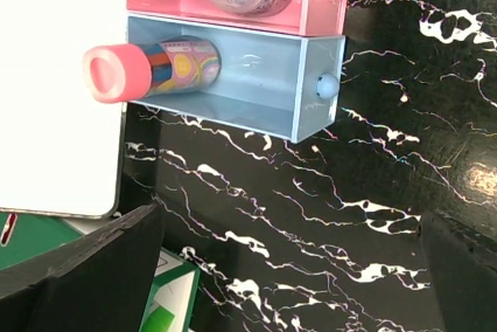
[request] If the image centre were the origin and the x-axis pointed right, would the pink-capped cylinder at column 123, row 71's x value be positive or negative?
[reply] negative
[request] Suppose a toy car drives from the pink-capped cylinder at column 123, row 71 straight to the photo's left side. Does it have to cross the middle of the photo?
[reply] no
